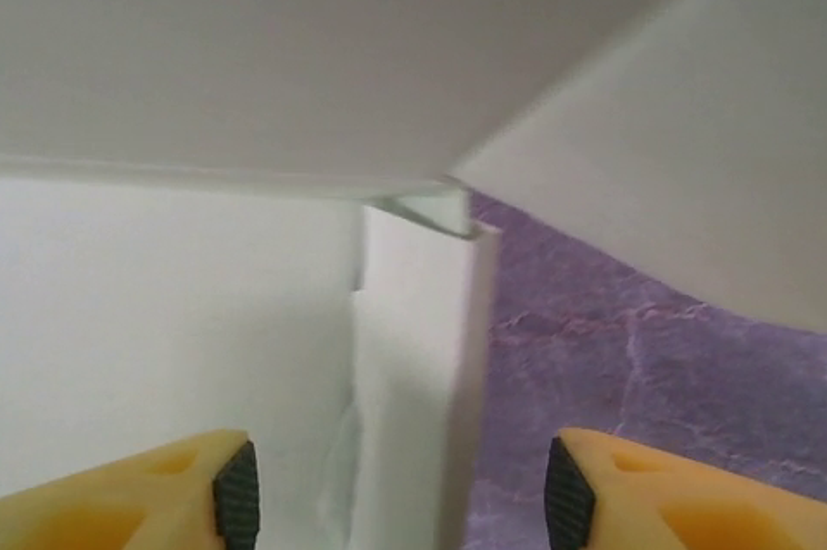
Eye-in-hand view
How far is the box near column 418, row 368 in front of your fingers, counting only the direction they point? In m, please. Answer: Roughly 0.013 m ahead of the tips.
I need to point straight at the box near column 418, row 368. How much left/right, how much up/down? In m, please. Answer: 0.003 m to the right and 0.006 m up to line up with the box near column 418, row 368.
